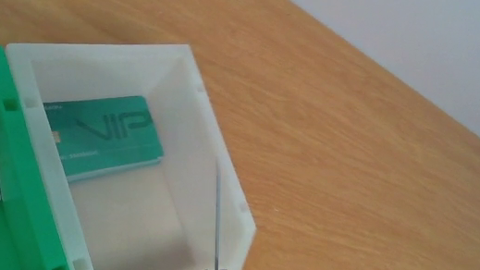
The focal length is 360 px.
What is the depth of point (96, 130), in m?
0.264
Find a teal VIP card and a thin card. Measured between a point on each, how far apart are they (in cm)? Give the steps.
Teal VIP card: pixel (105, 136), depth: about 26.7 cm
Thin card: pixel (218, 224), depth: about 26.6 cm
Difference across the image: about 10.5 cm
Depth difference = 26.7 - 26.6 = 0.1 cm
Straight-line distance = sqrt(difference across the image^2 + depth difference^2) = sqrt(10.5^2 + 0.1^2) = 10.5 cm
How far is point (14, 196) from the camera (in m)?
0.193
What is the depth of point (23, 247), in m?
0.204
